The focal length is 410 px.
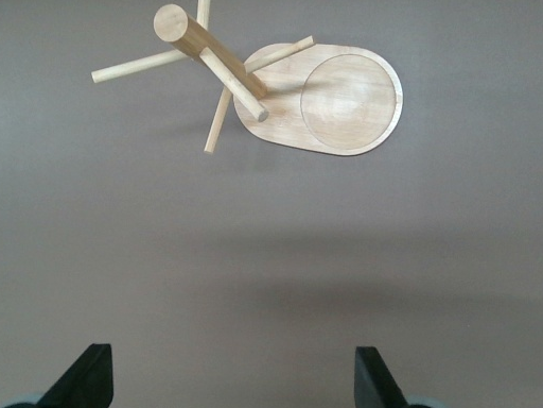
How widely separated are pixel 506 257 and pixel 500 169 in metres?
0.110

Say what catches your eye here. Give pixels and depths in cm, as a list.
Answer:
- rack (336, 100): 52.2 cm

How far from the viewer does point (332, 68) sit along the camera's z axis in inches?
20.43

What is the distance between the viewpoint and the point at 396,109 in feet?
1.675

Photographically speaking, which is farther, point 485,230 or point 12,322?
point 12,322

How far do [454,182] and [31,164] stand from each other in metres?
0.605

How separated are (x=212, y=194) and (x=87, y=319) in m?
0.284

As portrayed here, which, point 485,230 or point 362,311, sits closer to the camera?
point 485,230

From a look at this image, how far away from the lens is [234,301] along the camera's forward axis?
0.583 meters

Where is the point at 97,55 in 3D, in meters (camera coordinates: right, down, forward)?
(-0.250, -0.212, 0.578)

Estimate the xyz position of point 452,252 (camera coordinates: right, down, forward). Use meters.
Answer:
(0.229, 0.061, 0.526)

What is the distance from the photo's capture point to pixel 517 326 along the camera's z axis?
52.2 centimetres

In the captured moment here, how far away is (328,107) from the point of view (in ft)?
1.723

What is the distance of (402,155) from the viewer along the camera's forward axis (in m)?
0.523

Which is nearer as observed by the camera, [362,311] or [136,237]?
[362,311]

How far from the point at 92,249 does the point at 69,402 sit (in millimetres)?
541

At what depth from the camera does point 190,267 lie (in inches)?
23.21

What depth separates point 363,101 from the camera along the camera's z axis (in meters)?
0.517
